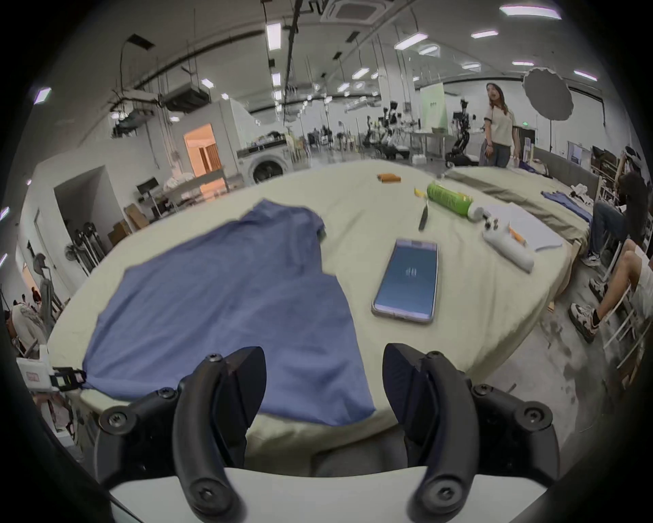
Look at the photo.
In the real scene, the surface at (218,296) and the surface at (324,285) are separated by 7.2 inches, point to point.
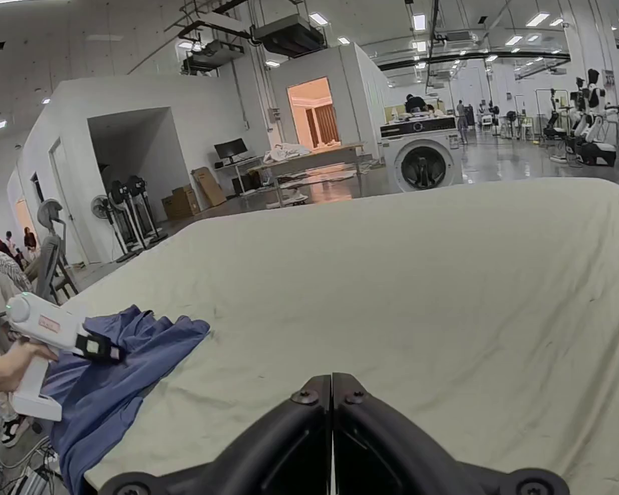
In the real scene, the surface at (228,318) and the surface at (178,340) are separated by 4.1 inches, point to point.
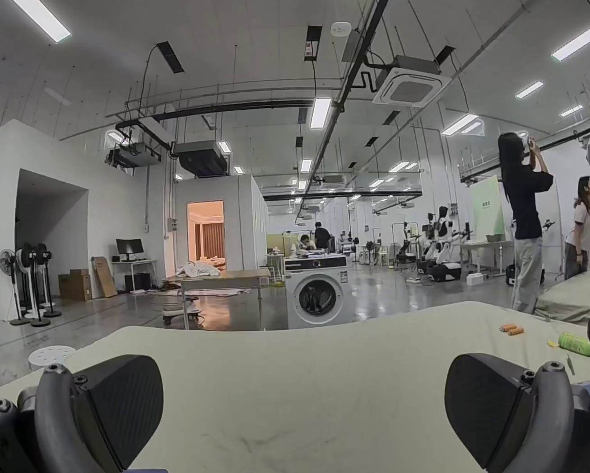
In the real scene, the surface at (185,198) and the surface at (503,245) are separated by 328.1 inches, point to point.
